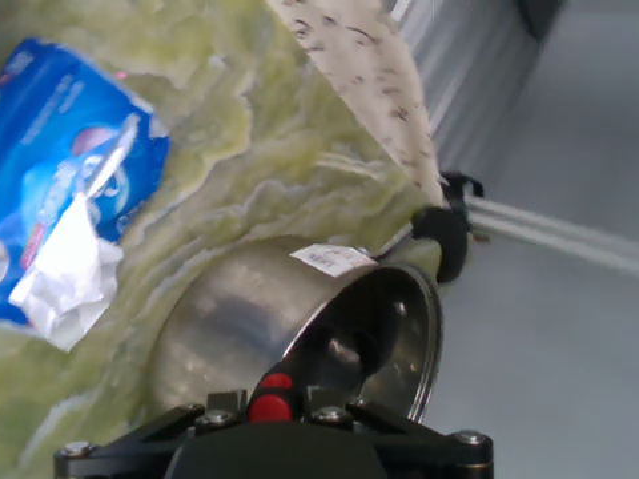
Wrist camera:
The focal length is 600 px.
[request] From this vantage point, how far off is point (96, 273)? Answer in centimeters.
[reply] 32.0 cm
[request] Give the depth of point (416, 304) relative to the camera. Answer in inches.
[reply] 19.9 in
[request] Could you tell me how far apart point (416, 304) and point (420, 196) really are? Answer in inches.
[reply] 7.4 in
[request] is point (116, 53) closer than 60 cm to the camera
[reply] yes
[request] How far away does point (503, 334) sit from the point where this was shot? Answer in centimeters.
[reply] 85.8 cm
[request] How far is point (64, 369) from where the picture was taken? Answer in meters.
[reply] 0.390 m
